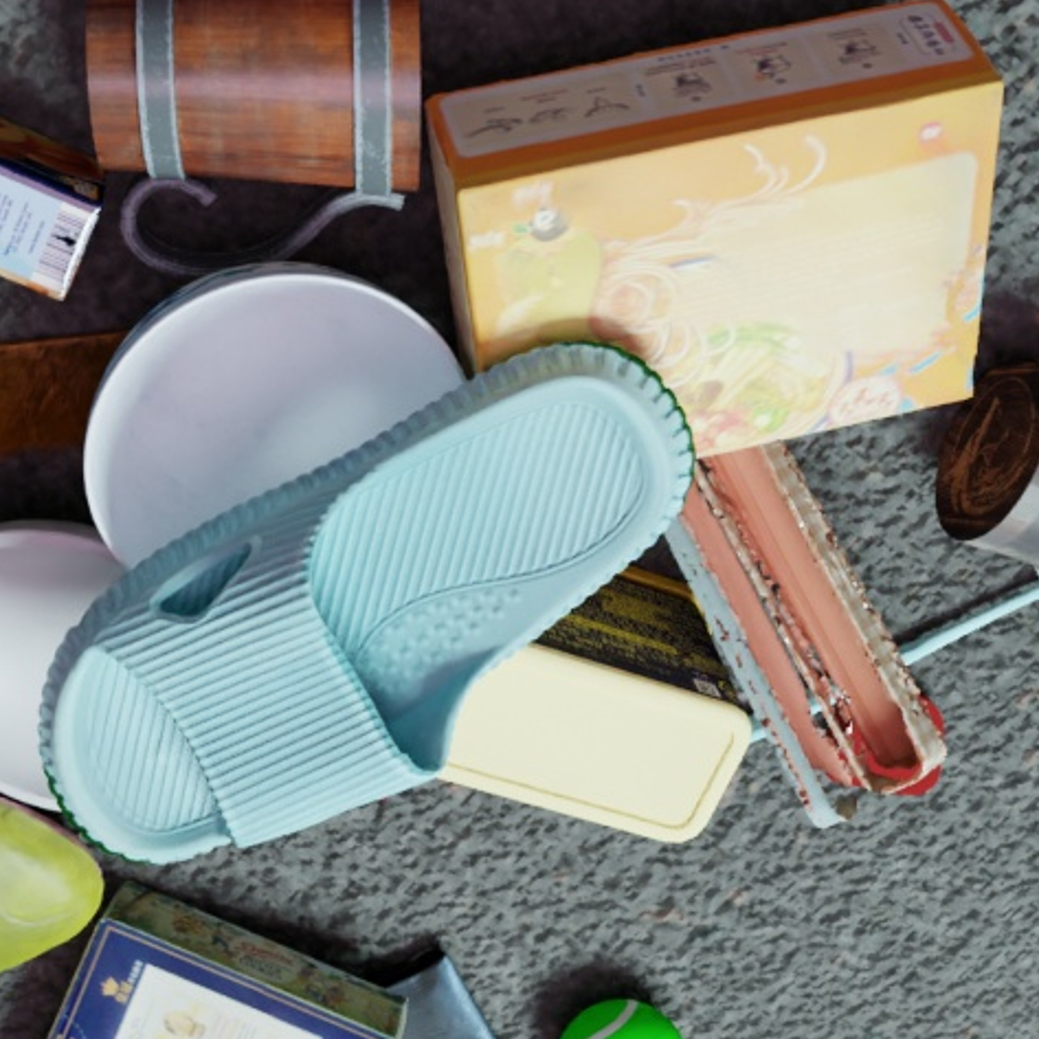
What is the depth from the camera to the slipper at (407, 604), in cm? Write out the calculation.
Opposite edges: (53, 794), (693, 451)
Real size parallel to the image plane ~ 26.0 cm
Size in the image = sqrt((693 - 53)**2 + (794 - 451)**2) = 726 px
Focal length ~ 2020 px
Depth = focal length * real size / size in the image = 2020 * 26.0 / 726 = 72.3 cm
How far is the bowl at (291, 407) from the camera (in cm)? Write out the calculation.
Opposite edges: (87, 506), (431, 323)
Real size parallel to the image plane ~ 14.7 cm
Size in the image = sqrt((431 - 87)**2 + (506 - 323)**2) = 390 px
Depth = focal length * real size / size in the image = 2020 * 14.7 / 390 = 76.1 cm
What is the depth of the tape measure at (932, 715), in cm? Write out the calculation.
Opposite edges: (924, 690), (879, 793)
Real size parallel to the image plane ~ 5.2 cm
Size in the image = sqrt((924 - 879)**2 + (793 - 690)**2) = 112 px
Depth = focal length * real size / size in the image = 2020 * 5.2 / 112 = 93.8 cm
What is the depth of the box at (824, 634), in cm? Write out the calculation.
Opposite edges: (714, 456), (897, 795)
Real size parallel to the image plane ~ 15.7 cm
Size in the image = sqrt((897 - 714)**2 + (795 - 456)**2) = 385 px
Depth = focal length * real size / size in the image = 2020 * 15.7 / 385 = 82.4 cm
